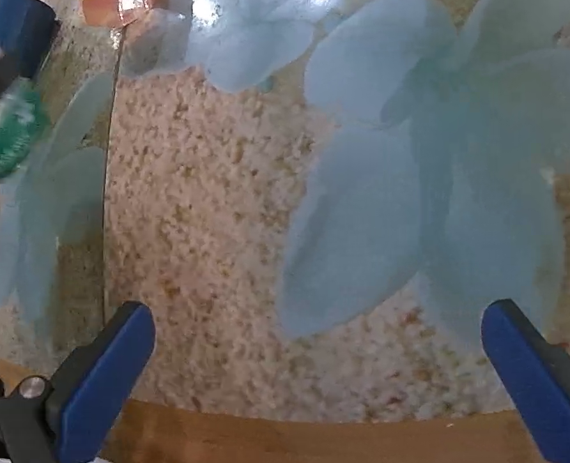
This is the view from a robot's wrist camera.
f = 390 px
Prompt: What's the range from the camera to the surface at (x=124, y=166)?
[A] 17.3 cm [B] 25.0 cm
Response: [B]

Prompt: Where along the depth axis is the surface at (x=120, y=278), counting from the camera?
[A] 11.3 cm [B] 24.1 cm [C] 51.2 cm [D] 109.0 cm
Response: [B]

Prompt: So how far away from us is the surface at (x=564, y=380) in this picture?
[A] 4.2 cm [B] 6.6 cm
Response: [B]

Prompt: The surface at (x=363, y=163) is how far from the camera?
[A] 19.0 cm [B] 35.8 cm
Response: [A]

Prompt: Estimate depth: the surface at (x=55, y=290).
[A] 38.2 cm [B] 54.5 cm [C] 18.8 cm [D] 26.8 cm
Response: [D]

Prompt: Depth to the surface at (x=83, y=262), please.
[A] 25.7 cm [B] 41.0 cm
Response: [A]

